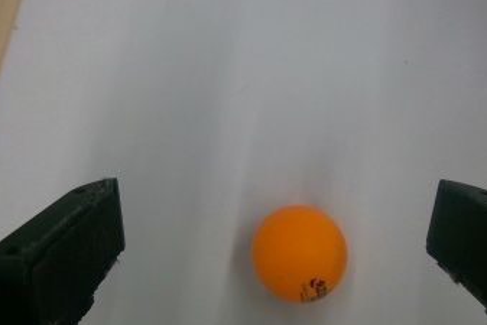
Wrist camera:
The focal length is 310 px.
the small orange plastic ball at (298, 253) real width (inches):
1.5
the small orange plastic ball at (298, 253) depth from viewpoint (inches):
4.7
